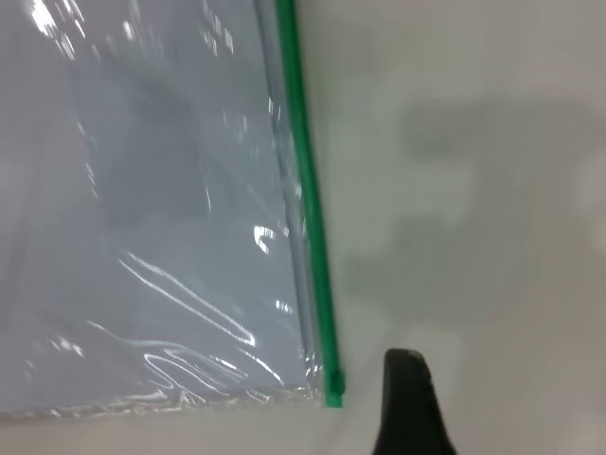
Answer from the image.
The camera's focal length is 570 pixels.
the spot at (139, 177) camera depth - 333 mm
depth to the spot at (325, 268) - 331 mm
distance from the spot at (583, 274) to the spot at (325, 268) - 141 mm
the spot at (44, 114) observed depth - 333 mm
